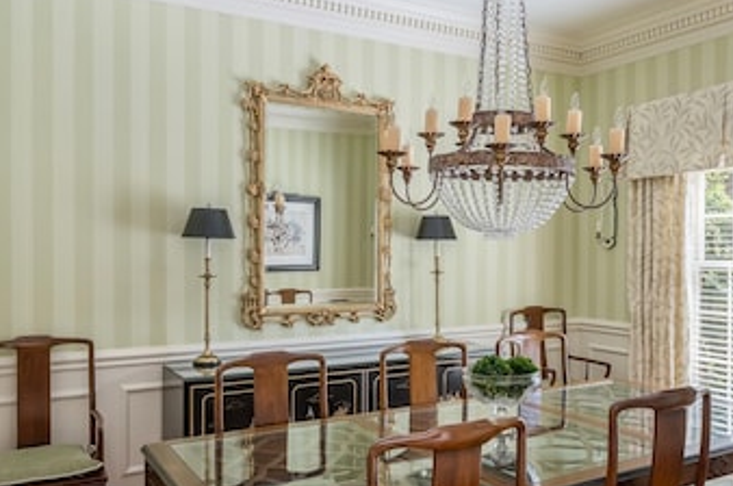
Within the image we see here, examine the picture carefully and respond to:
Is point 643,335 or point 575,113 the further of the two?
point 643,335

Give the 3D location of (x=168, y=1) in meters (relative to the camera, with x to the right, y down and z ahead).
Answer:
(-1.02, -1.26, 3.91)

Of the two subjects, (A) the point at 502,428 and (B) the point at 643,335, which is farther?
(B) the point at 643,335

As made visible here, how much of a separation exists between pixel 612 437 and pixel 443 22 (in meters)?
3.29

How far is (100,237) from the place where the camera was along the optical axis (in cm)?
376

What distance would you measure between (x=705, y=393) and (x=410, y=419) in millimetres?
1108

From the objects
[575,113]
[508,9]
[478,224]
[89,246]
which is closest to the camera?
[575,113]

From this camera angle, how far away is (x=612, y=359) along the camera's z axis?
4832 mm

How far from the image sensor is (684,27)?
4.33 m

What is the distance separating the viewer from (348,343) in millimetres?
4318

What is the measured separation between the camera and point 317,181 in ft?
14.0

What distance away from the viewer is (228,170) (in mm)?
4046

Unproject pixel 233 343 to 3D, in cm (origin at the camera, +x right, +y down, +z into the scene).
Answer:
(-72, 56, 402)

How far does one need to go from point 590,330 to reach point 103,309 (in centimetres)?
319

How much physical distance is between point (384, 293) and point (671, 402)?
8.34 ft

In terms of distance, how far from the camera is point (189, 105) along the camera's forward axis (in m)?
3.95

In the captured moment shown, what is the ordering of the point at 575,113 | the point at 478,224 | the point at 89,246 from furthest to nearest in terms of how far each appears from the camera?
the point at 89,246
the point at 478,224
the point at 575,113

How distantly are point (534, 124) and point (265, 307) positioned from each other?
2072 mm

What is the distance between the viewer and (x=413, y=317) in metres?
4.58

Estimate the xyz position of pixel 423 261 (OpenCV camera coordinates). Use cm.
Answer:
(38, 12, 464)

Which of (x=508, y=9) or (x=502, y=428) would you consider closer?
(x=502, y=428)

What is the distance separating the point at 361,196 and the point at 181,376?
59.4 inches

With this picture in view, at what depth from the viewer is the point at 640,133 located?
453cm
